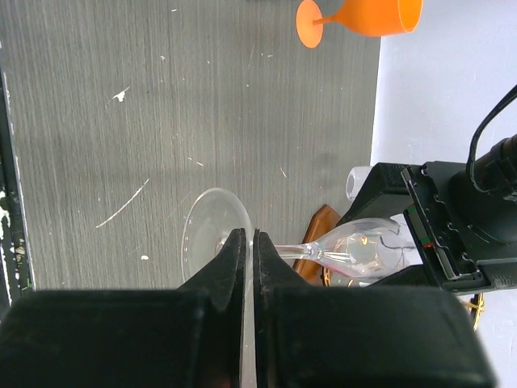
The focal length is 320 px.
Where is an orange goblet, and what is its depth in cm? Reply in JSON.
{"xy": [367, 16], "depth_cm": 43.4}
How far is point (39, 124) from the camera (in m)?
0.29
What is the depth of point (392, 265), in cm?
23.8
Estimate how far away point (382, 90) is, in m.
0.75
